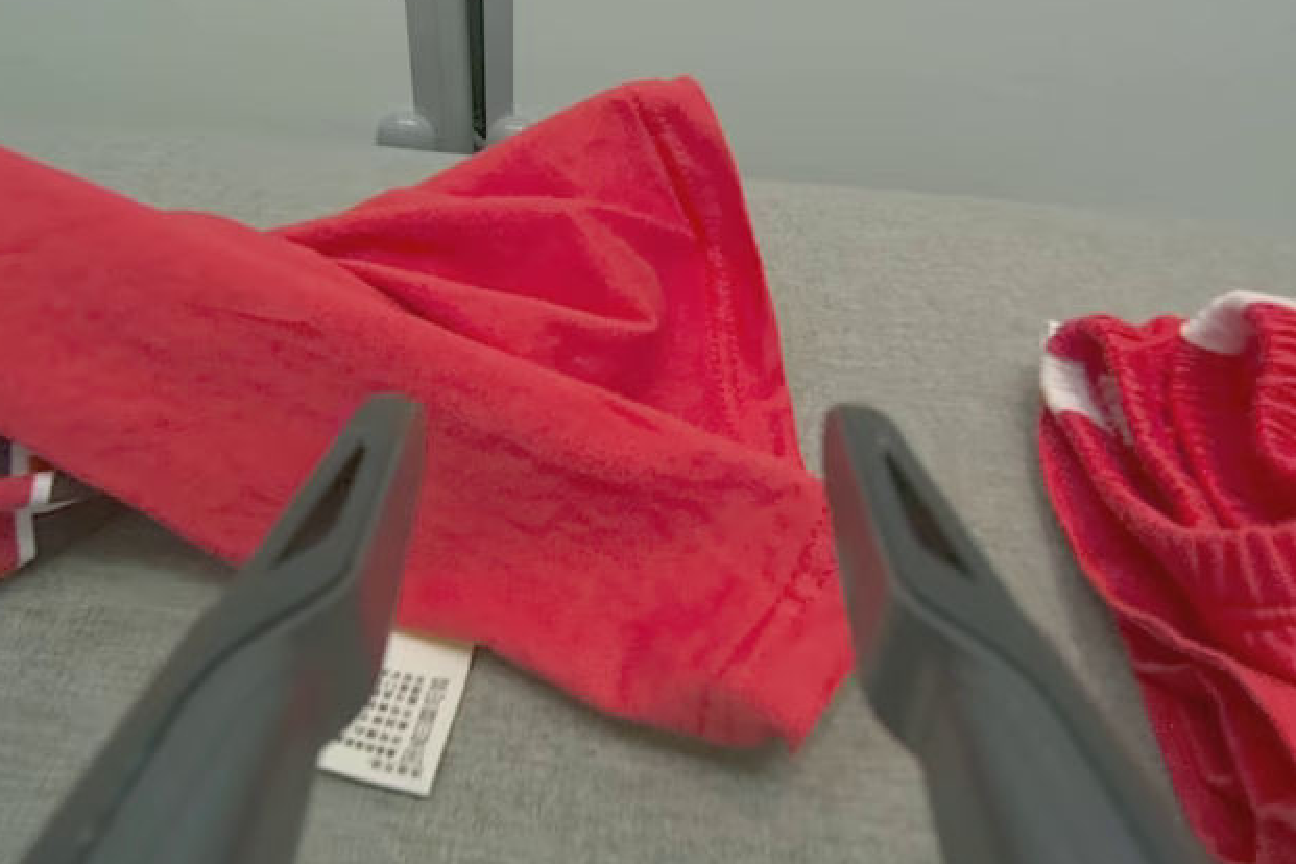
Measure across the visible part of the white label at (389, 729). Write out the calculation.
Actual size ~ 2.7 cm
Edges: (372, 784), (419, 637)
Size in the image = sqrt((419 - 372)**2 + (784 - 637)**2) = 154 px
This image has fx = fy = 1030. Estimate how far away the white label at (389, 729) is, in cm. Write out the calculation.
Depth = focal length * actual size / size in the image = 1030 * 2.7 / 154 = 18.1 cm
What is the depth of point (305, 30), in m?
0.62
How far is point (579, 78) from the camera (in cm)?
63.1
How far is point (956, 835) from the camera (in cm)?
7.4
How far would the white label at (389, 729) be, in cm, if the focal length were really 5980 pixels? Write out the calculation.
Depth = focal length * actual size / size in the image = 5980 * 2.7 / 154 = 104.8 cm
